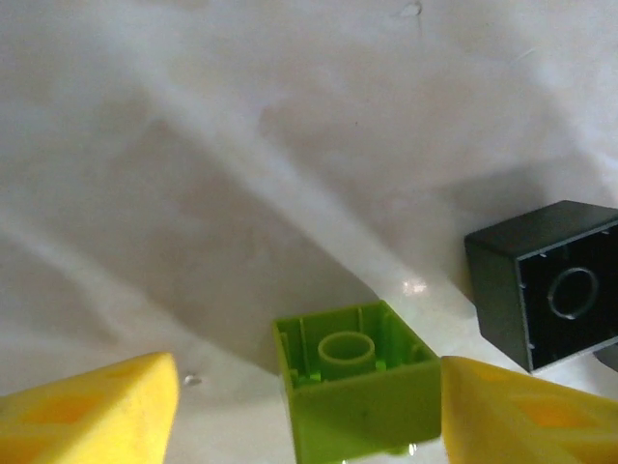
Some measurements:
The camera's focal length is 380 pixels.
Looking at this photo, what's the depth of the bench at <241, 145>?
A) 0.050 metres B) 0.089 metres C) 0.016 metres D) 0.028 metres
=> B) 0.089 metres
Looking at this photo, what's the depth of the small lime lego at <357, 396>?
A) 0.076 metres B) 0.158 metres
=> A) 0.076 metres
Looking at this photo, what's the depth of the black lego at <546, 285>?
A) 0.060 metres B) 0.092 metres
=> B) 0.092 metres
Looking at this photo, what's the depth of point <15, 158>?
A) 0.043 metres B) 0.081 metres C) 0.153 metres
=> B) 0.081 metres
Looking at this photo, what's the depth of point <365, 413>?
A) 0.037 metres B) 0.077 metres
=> B) 0.077 metres
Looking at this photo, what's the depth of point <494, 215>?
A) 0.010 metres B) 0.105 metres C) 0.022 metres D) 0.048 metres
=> B) 0.105 metres
